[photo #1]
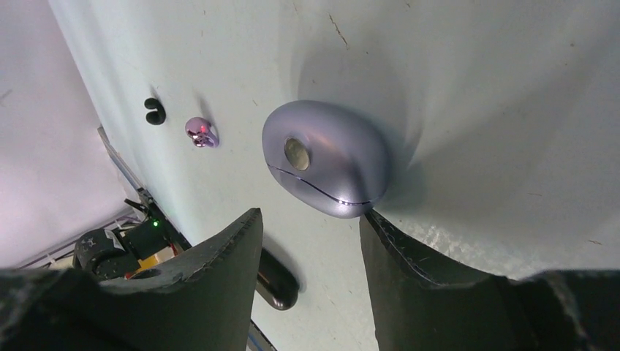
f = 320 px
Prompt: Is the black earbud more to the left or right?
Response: left

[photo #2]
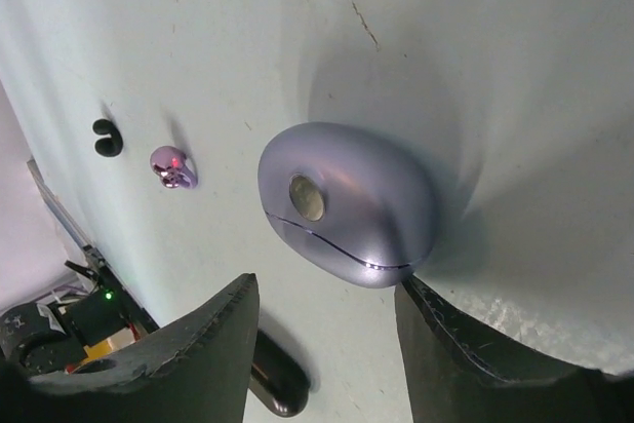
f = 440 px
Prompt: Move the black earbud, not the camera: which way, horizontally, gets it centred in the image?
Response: right

